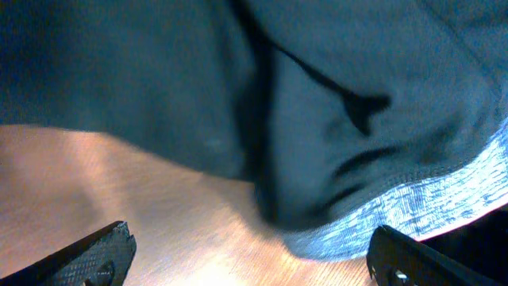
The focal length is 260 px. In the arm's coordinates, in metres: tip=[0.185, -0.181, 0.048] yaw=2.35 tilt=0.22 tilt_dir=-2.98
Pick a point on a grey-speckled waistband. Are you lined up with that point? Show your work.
Grey-speckled waistband: pixel (413, 207)
Going straight down, the gripper lands at: (238, 175)
Error right in the image ≈ 0.089 m
Error up in the image ≈ -0.009 m
Image right, in the arm's axes = (cos(yaw), sin(yaw)) = (cos(2.35), sin(2.35)) = (-0.703, 0.711)
Image up, in the arm's axes = (-sin(yaw), cos(yaw)) = (-0.711, -0.703)
Move = error right × image right + error up × image up = 0.089 × (-0.703, 0.711) + (-0.009) × (-0.711, -0.703) = (-0.056, 0.070) m
Target = tip + move = (0.185, -0.181) + (-0.056, 0.070) = (0.129, -0.111) m
Distance to move = √((-0.056)² + 0.070²) = 0.090 m
Lined up (within 0.02 m)? 0.090 ≥ 0.02, so no
